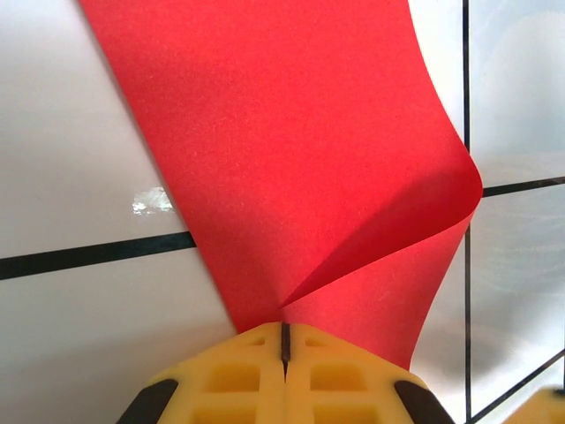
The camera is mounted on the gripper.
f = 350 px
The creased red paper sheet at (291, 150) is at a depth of 3.7 inches.
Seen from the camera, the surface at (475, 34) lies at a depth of 5.4 inches.
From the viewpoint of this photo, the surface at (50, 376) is 2.7 inches away.
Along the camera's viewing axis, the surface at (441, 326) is 5.4 inches out.
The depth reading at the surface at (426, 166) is 4.9 inches.
